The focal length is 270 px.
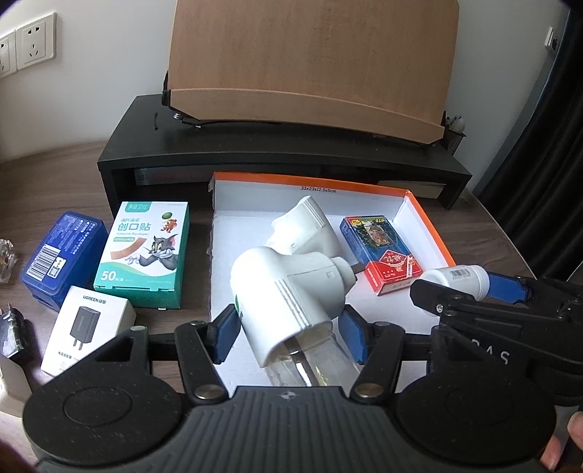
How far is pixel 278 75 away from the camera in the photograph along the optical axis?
0.258 meters

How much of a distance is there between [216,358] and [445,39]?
47.3 cm

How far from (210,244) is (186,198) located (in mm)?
77

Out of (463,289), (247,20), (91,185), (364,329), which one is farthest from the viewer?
(91,185)

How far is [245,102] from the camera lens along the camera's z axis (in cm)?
25.4

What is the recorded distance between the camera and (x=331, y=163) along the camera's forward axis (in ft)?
0.903

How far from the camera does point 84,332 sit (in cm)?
14.5

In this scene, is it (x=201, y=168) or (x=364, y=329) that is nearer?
(x=364, y=329)

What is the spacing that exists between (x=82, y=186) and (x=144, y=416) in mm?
349

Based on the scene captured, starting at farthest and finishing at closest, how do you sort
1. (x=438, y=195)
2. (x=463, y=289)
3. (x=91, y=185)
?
(x=438, y=195)
(x=91, y=185)
(x=463, y=289)

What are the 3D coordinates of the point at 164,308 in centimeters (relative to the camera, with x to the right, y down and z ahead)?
(-10.2, 4.8, 20.0)

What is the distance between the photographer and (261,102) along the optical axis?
0.849 feet

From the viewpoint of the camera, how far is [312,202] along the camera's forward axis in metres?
0.227

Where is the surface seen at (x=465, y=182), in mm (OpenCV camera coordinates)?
(277, -105, 355)

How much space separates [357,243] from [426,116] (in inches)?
9.63

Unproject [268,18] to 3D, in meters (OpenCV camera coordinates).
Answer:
(-0.023, -0.247, 0.214)

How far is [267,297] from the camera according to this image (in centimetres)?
11.7

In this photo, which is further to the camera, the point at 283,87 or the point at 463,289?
the point at 283,87

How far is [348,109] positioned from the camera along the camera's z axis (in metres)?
0.291

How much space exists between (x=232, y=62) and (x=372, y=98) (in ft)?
0.590

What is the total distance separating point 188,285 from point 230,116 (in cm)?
17.7

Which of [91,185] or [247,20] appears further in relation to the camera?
[91,185]

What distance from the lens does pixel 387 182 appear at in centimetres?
35.3
